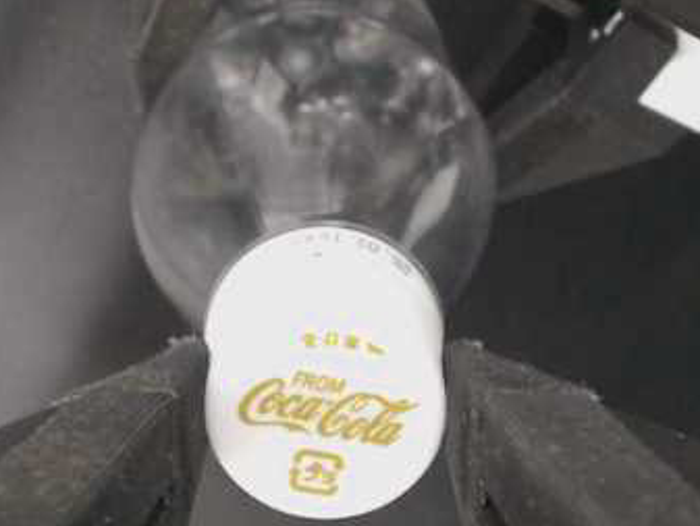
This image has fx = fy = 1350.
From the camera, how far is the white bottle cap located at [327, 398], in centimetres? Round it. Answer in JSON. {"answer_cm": 17}
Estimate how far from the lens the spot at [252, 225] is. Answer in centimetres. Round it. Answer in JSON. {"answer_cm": 22}
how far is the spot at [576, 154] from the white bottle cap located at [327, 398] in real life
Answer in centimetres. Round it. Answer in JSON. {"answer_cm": 12}
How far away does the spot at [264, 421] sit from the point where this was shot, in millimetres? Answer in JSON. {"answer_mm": 167}
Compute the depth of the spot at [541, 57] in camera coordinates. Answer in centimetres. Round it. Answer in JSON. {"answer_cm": 29}
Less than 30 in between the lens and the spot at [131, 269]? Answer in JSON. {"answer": true}
